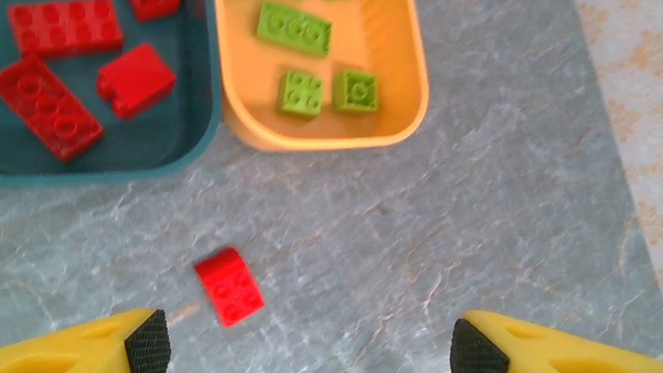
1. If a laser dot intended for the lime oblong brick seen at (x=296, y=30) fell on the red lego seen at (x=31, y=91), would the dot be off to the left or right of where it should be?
left
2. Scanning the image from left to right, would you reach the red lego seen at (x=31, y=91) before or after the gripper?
before
